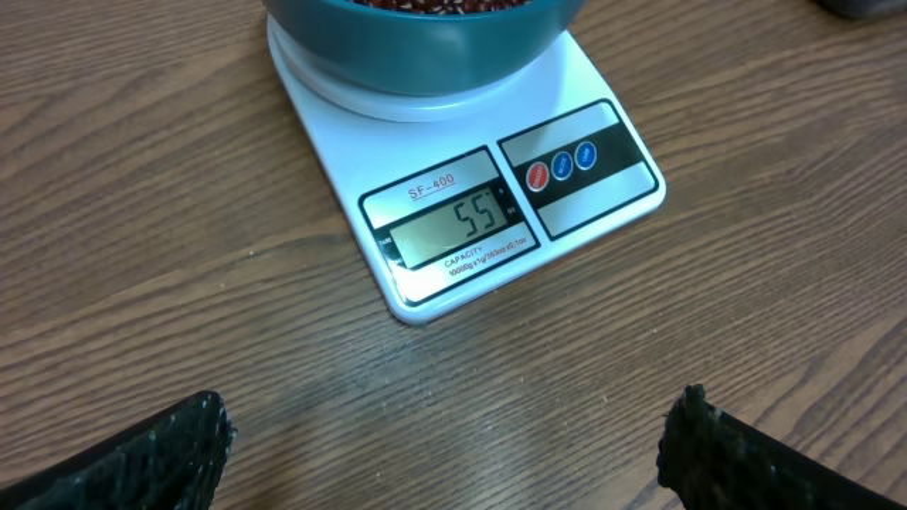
Estimate the actual length of the display at (432, 234). Use inches. Tell me briefly.

I make the display at (432, 234) about 2.0 inches.

how far the white scale at (486, 176) from the display at (432, 234)
Use inches. Tell me briefly.

That's roughly 1.5 inches.

Any idea how wide the display at (432, 234) is? Use inches. Tell me briefly.

0.8 inches

Please compare the blue bowl at (404, 54) and the display at (432, 234) and say which is nearer to the camera. Tell me briefly.

Going with the blue bowl.

